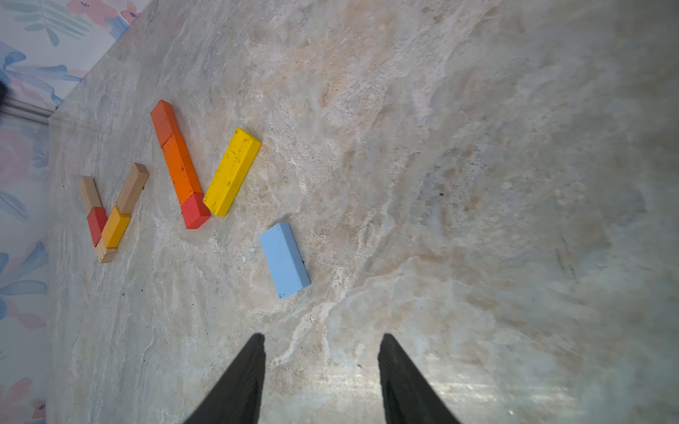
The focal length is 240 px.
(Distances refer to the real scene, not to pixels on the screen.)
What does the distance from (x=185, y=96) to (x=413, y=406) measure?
15.63 inches

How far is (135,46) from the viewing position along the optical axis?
40.6 centimetres

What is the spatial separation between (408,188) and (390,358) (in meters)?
0.130

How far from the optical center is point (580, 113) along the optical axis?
145 millimetres

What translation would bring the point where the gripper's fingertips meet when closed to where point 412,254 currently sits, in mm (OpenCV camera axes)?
(68, -20, 88)

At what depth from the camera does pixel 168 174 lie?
0.337m

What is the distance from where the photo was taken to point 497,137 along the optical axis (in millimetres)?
163

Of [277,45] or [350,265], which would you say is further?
[277,45]

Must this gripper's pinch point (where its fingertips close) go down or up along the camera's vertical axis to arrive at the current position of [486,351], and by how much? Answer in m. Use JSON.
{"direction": "down", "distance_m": 0.036}

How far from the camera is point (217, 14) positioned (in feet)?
1.018

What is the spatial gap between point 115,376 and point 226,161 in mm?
376

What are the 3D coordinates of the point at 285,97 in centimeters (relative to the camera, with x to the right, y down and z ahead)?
(-4.1, -11.3, 25.1)

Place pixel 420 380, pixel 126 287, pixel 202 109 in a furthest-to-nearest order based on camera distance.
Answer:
pixel 126 287 → pixel 202 109 → pixel 420 380

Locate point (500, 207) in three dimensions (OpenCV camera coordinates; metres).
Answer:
(0.119, -0.003, 0.160)

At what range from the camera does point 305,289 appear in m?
0.225

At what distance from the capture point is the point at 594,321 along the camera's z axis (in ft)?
0.446

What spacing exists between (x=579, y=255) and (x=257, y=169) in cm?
26.5

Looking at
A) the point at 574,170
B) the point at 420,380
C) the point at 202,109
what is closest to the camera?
the point at 420,380

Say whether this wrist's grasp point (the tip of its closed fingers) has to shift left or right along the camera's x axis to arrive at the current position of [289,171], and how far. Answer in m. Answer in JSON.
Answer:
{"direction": "left", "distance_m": 0.036}

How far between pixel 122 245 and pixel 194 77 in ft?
0.894

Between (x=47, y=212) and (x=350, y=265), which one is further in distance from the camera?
(x=47, y=212)

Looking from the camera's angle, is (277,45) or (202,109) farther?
(202,109)

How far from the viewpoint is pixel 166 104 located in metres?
0.337

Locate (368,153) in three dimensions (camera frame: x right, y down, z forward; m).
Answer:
(0.038, -0.047, 0.205)

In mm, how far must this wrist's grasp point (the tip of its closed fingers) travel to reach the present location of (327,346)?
130

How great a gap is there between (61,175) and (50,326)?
0.304 metres

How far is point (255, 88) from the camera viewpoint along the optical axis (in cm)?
27.1
